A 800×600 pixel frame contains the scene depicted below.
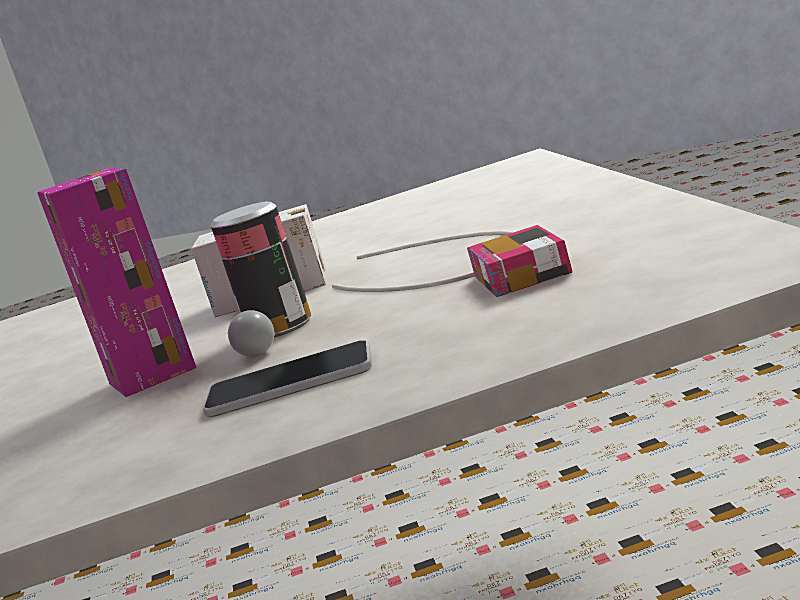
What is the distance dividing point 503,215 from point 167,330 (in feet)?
1.47

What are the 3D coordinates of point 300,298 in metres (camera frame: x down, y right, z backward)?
(-0.001, -0.097, -1.122)

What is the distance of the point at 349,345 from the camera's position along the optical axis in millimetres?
989

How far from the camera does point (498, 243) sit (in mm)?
1084

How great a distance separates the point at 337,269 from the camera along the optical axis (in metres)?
1.32

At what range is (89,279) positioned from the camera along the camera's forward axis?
40.92 inches

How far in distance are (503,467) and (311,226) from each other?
1.02 meters

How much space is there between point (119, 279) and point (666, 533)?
1.06 m

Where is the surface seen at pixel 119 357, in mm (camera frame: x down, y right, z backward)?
(53, -257, -1059)

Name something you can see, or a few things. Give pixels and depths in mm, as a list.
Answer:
- phone [288,378]: 949 mm

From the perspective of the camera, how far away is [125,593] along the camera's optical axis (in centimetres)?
213.7

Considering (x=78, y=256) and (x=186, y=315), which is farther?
(x=186, y=315)

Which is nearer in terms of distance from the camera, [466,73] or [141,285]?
[141,285]

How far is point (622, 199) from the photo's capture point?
1248 mm

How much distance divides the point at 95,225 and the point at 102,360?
0.14 metres

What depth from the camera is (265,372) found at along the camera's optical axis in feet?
3.23

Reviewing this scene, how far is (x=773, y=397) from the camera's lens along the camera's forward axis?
2140 mm

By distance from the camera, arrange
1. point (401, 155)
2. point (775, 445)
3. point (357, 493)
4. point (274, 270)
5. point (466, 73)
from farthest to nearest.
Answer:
point (401, 155) → point (466, 73) → point (357, 493) → point (775, 445) → point (274, 270)
